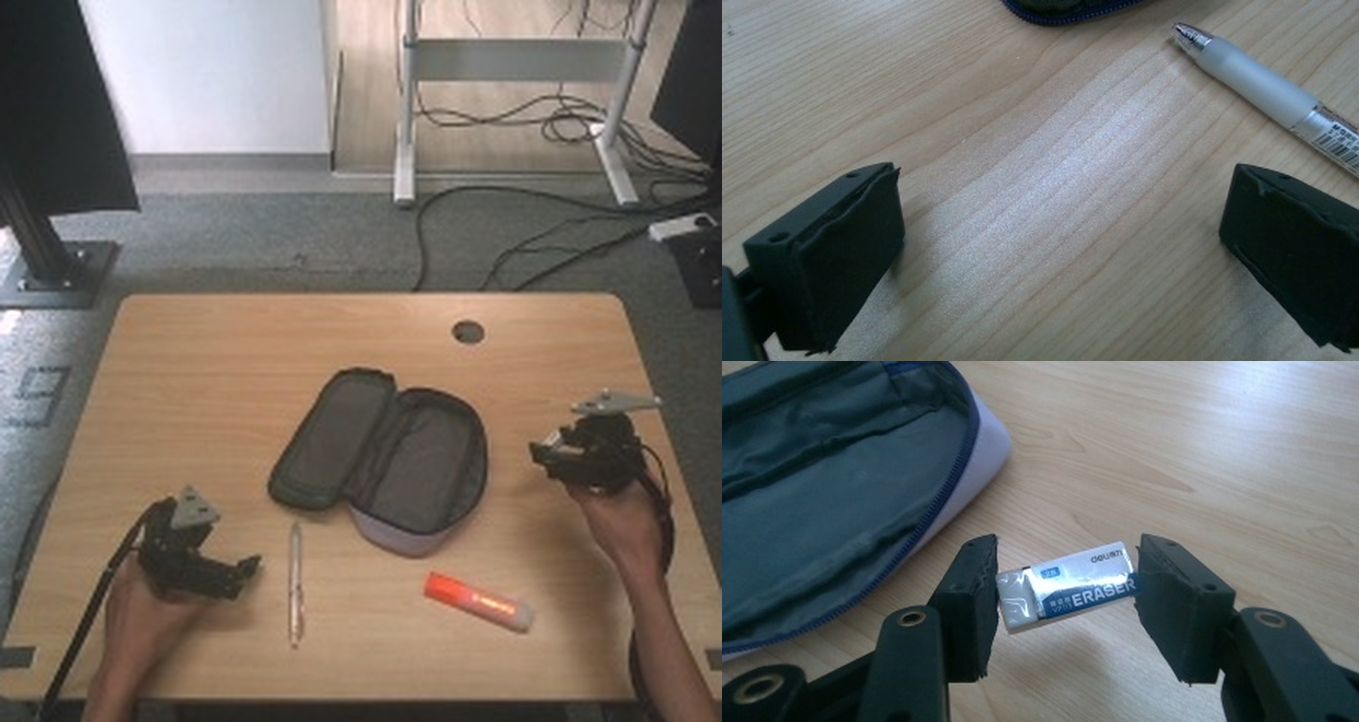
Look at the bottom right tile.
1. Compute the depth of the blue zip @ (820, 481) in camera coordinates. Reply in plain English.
The depth is 20.1 cm.
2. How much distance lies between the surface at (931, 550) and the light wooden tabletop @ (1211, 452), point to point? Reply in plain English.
About 18.5 cm, straight-line.
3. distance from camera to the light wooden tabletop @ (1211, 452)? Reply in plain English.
It's 21.1 cm away.
